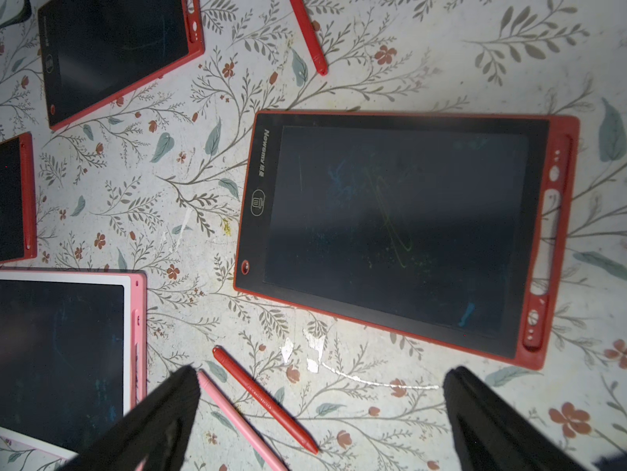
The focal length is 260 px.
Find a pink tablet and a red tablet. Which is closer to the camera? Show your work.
Pink tablet: at (61, 322), depth ≈ 28.9 cm
Red tablet: at (390, 234), depth ≈ 18.8 cm
Compare the depths: 18.8 < 28.9
Answer: red tablet
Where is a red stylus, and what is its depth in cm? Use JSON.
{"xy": [307, 36], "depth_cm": 21.1}
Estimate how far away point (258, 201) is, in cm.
21.9
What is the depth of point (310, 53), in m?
0.210
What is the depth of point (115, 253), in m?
0.274
